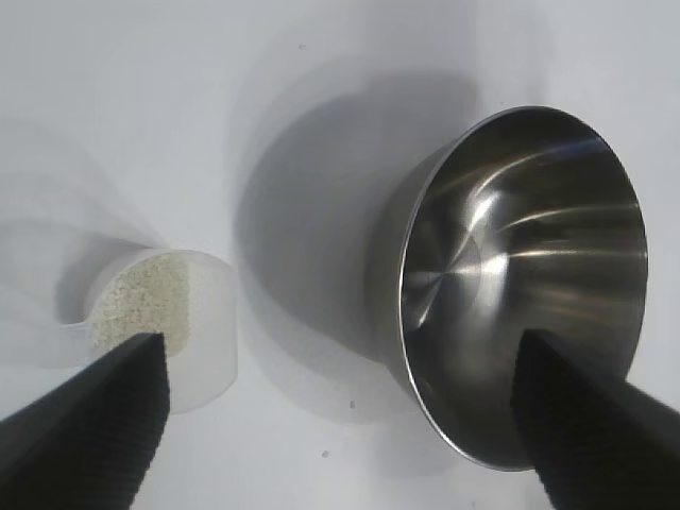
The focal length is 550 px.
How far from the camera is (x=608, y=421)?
3.41 inches

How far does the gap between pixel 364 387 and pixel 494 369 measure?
0.300ft

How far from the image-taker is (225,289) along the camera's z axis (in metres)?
0.332

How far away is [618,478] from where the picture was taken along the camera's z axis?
0.083m

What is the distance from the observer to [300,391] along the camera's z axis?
0.369 m

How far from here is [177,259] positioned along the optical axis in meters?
0.282

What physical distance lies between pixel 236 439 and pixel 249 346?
0.058 meters

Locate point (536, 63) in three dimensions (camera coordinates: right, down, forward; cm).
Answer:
(15.9, -15.0, 46.4)

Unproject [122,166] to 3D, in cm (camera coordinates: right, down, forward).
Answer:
(-12.5, -4.2, 30.7)

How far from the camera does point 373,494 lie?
400 millimetres

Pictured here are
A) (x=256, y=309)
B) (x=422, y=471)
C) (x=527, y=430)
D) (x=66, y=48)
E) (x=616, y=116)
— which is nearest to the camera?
(x=527, y=430)

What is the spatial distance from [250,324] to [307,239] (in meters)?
0.067

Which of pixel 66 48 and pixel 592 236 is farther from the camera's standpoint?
pixel 592 236

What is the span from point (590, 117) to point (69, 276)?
17.37 inches

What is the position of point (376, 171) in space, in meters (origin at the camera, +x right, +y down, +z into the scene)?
(0.021, -0.050, 0.392)

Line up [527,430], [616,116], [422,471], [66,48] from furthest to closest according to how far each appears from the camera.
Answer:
[616,116] > [422,471] > [66,48] > [527,430]

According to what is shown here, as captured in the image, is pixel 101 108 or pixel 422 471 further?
pixel 422 471

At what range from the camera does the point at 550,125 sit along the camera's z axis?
32.8cm

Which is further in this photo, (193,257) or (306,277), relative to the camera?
(306,277)

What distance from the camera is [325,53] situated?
0.368 metres

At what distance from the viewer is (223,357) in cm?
32.8

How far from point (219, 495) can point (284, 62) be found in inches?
10.89

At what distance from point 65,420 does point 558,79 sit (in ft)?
1.590
